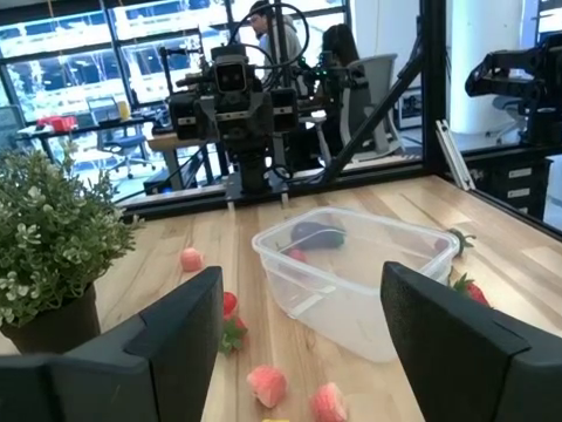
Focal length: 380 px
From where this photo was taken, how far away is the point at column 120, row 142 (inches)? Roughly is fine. 134 in.
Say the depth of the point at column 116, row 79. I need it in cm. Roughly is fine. 348 cm.
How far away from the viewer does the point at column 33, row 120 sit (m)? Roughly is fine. 3.53 m.
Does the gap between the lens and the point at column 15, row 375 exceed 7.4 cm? No.
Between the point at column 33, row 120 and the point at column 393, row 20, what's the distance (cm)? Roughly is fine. 346 cm.
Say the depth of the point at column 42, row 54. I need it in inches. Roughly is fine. 134 in.
